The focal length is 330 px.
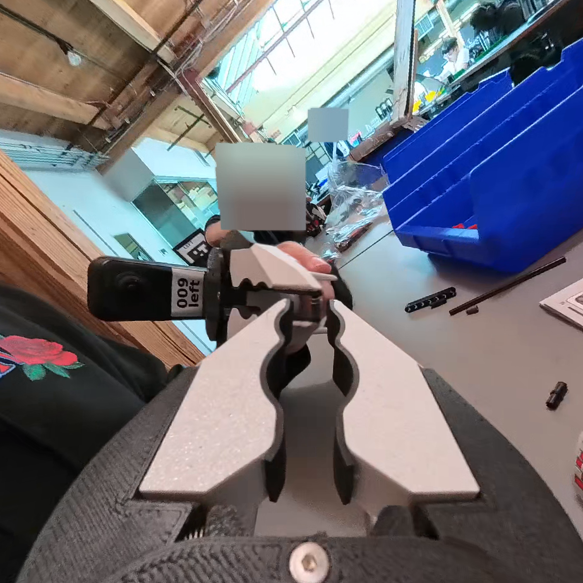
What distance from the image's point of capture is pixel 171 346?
0.83 metres

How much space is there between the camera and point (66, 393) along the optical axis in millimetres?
281

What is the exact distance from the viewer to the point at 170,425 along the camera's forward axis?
7.4cm

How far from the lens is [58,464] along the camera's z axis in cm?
23.5

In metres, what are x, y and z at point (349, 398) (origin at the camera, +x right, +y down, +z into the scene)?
(0.015, 0.027, 0.080)

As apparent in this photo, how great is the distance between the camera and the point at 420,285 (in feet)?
1.31

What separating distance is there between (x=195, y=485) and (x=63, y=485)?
23.8cm

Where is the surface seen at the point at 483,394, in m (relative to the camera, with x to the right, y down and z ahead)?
(0.126, 0.068, 0.204)

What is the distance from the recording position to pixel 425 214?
45.4 centimetres

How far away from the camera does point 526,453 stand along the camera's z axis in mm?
155

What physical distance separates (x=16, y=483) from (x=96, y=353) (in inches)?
6.61

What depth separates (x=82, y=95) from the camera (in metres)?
4.28

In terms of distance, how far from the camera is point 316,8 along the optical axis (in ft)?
18.27

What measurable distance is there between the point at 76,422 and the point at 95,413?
0.02 meters

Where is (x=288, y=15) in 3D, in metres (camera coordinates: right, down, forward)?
(-0.012, -4.024, 5.562)

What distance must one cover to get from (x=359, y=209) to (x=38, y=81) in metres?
4.28

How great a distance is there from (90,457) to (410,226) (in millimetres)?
412

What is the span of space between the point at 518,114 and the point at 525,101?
2.0 centimetres
